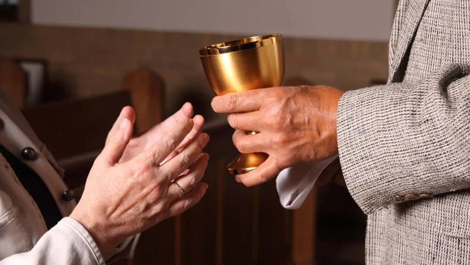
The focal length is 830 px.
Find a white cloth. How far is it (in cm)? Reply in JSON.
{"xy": [299, 182], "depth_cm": 96.5}
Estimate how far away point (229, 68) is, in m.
0.814
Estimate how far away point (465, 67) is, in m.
0.813
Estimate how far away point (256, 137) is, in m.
0.853
